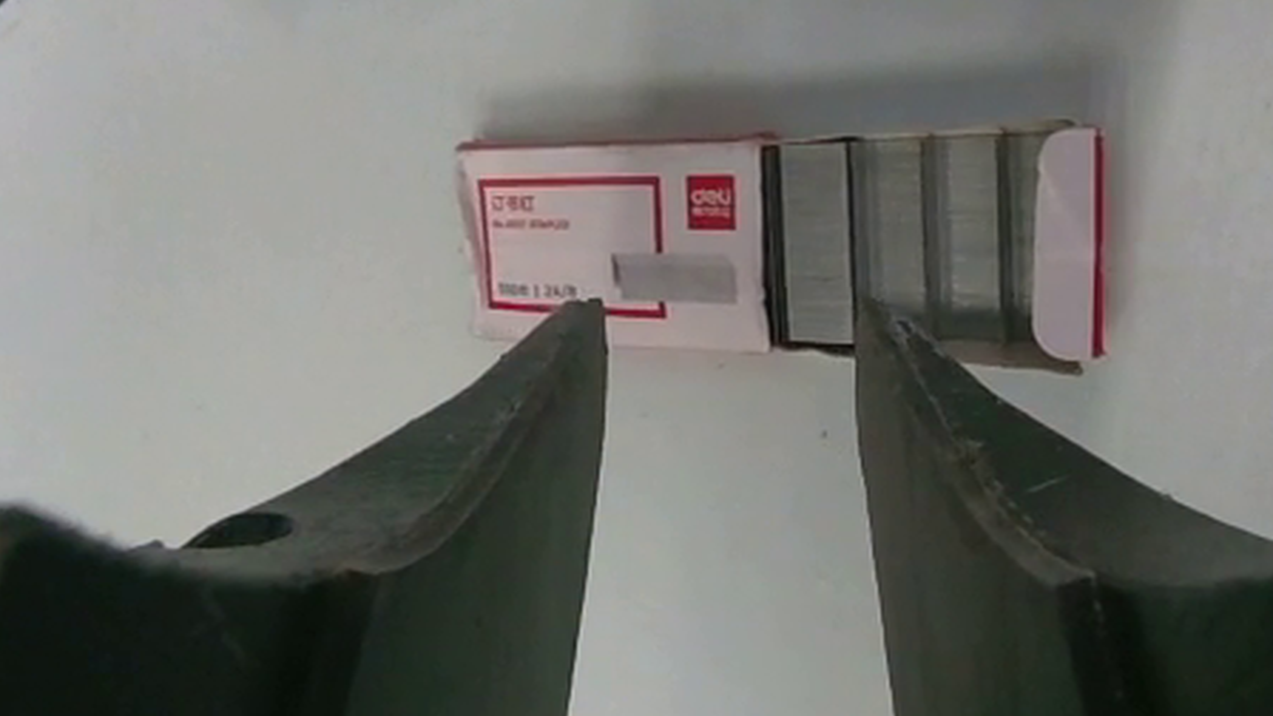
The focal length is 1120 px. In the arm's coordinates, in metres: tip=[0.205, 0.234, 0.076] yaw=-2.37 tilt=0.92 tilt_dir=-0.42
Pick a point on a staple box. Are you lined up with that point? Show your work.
Staple box: at (782, 245)
Where the gripper would land if lowered straight down: (857, 286)
Offset right in the image ≈ -0.014 m
Offset up in the image ≈ 0.006 m
Image right, in the arm's axes = (cos(yaw), sin(yaw)) = (cos(-2.37), sin(-2.37)) = (-0.717, -0.697)
Image up, in the arm's axes = (-sin(yaw), cos(yaw)) = (0.697, -0.717)
Move = offset right × image right + offset up × image up = -0.014 × (-0.717, -0.697) + 0.006 × (0.697, -0.717) = (0.014, 0.005) m
New position = tip + move = (0.205, 0.234) + (0.014, 0.005) = (0.219, 0.239) m
Length of the move = √(0.014² + 0.005²) = 0.015 m
Lined up (within 0.02 m)? 0.015 < 0.02, so yes
